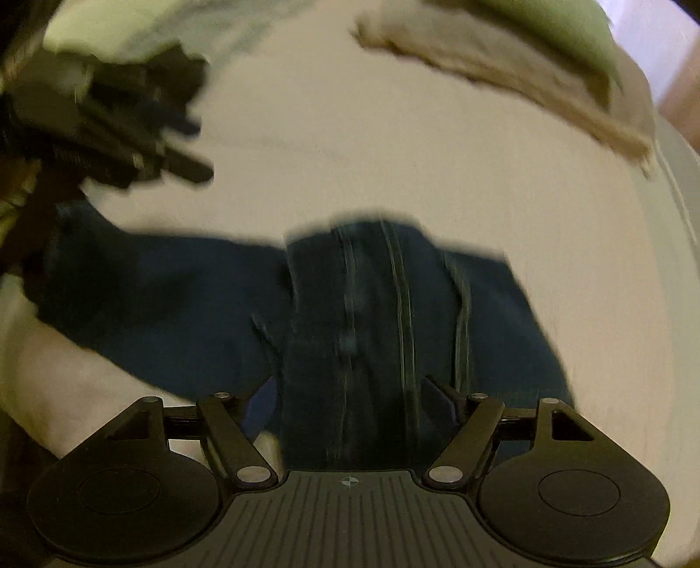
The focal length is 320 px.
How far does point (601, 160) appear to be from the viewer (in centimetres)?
44.4

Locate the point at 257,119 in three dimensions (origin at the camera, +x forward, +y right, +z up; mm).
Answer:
(380, -120, 252)

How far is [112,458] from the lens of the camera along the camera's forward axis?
0.053 metres

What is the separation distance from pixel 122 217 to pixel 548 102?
0.739 metres

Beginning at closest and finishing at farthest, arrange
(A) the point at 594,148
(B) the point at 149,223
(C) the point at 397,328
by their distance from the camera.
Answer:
(C) the point at 397,328 → (B) the point at 149,223 → (A) the point at 594,148

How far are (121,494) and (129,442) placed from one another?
1.9 cm

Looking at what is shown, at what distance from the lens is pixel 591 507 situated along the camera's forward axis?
3.9cm

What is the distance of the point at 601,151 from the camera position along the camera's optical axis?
45.7cm

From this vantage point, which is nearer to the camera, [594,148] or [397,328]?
[397,328]

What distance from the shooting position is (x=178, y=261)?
0.932 feet

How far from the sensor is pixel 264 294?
0.875 feet

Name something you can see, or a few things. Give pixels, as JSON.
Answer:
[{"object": "pants", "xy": [372, 315]}]

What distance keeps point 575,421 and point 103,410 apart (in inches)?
13.28

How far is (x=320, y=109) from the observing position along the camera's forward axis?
0.395 metres

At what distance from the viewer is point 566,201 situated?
378 millimetres

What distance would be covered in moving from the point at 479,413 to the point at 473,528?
0.044m

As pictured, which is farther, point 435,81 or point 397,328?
point 435,81

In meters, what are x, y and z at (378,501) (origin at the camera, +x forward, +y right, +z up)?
(0.051, 0.006, -0.036)
